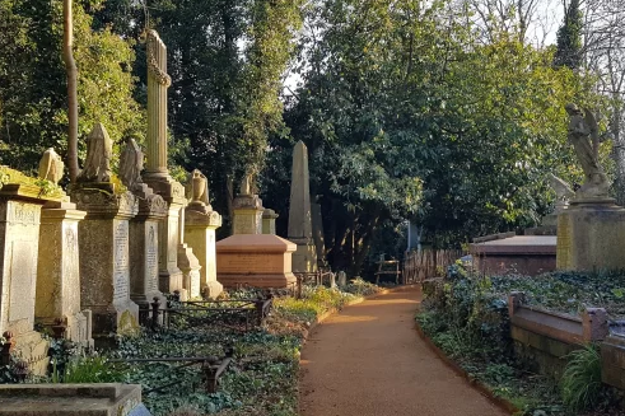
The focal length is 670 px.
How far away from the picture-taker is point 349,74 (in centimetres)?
2406

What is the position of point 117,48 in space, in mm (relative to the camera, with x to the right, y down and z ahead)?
(-5258, -4311, 18173)

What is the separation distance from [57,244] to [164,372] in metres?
1.94

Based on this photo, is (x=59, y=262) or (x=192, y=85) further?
(x=192, y=85)

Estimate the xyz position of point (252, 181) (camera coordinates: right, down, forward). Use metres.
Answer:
(-1.97, -0.89, 22.18)

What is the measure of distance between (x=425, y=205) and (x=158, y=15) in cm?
1158

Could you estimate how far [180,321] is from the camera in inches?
445

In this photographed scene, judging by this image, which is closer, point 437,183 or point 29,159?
point 29,159

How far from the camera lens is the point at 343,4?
2376 cm

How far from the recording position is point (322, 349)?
10574mm

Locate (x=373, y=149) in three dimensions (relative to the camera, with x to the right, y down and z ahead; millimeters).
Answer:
(2124, -2033, 22993)

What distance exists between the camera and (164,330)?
10465 mm

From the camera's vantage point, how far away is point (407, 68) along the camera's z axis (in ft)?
79.9

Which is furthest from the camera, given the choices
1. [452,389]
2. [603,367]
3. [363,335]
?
[363,335]

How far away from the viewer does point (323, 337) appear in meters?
11.7

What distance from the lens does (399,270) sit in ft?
87.2

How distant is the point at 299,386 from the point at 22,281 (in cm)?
327

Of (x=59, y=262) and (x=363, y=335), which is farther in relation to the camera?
(x=363, y=335)

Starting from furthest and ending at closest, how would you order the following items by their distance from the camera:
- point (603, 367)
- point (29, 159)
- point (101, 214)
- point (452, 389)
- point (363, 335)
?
point (29, 159) → point (363, 335) → point (101, 214) → point (452, 389) → point (603, 367)

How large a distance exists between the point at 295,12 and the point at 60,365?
1798 cm

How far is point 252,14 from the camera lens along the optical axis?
2231 centimetres

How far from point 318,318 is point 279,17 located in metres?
12.3

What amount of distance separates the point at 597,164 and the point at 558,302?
19.3 feet
